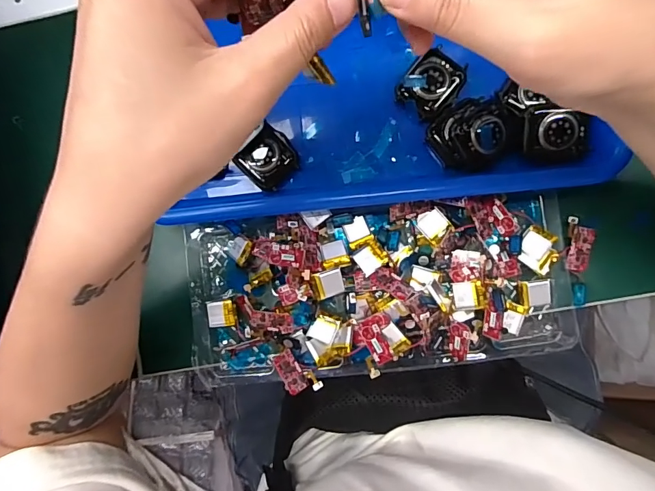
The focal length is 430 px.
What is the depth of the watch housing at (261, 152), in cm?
30.5
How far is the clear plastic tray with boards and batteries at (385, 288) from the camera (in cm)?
30.1
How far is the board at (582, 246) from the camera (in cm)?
29.5
